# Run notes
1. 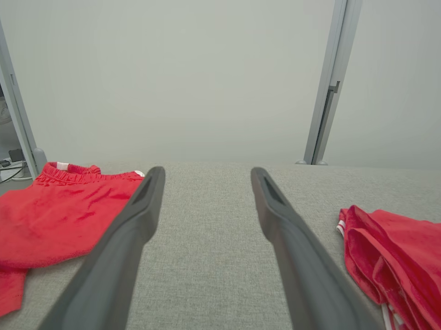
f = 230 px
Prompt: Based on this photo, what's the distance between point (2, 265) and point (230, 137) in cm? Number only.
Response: 62

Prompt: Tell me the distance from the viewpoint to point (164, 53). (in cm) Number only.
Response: 64

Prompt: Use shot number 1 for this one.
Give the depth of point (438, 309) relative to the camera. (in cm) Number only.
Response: 17

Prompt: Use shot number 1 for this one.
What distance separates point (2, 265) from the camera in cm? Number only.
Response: 21

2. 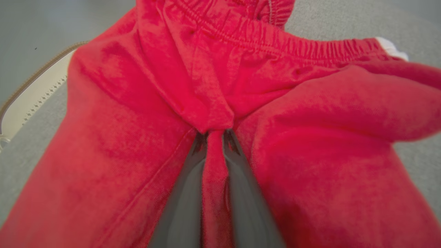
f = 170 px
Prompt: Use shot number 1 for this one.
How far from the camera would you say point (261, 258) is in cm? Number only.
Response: 25

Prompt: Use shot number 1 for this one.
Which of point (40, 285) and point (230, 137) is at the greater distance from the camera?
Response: point (230, 137)

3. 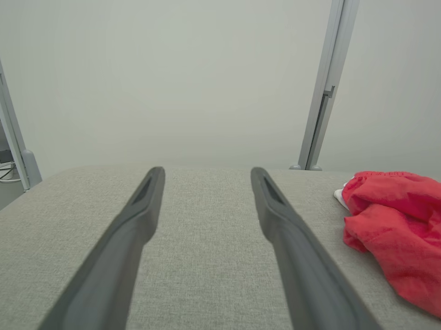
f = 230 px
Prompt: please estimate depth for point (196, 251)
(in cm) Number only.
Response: 26

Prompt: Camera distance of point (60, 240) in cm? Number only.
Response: 27

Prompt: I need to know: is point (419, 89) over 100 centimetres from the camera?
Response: no

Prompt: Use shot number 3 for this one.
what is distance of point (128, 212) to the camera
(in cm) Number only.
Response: 8

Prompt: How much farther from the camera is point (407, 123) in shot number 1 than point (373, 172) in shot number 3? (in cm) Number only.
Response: 37

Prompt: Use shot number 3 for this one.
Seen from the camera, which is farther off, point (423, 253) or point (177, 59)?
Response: point (177, 59)

